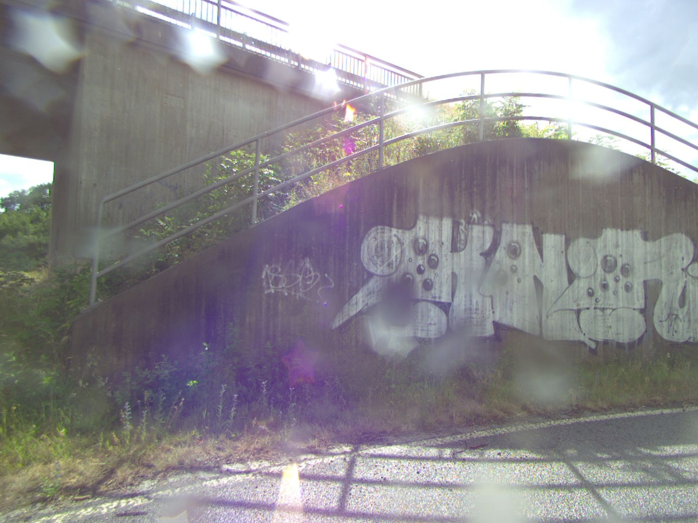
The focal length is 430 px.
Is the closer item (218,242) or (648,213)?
(218,242)

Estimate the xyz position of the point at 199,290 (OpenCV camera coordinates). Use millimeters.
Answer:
(-1867, 350, 5320)

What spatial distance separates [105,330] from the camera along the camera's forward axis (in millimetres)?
4769

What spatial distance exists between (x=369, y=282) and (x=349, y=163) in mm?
2024

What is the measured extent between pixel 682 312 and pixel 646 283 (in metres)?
0.89

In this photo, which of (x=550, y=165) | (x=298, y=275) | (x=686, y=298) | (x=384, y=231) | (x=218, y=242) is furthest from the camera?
(x=686, y=298)

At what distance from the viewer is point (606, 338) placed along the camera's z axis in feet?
25.0

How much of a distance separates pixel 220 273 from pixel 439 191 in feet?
11.8

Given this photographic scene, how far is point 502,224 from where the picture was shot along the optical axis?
23.8 feet

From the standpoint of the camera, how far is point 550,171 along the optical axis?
7561mm

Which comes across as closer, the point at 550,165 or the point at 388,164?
the point at 388,164

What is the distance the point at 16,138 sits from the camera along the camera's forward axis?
13221 mm

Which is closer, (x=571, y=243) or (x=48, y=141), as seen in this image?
(x=571, y=243)

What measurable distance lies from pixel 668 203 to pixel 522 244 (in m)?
3.14

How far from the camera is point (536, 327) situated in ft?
24.2

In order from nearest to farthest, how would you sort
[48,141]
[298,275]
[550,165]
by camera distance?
[298,275] < [550,165] < [48,141]

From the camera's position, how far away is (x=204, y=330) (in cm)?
527

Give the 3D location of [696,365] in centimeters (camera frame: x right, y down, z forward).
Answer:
(532, 153, 684)

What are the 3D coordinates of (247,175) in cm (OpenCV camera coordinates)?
(-152, -123, 637)

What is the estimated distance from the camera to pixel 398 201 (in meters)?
6.60

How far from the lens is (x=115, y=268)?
580cm

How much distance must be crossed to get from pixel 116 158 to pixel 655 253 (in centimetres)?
1050

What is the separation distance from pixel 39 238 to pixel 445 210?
2278 inches
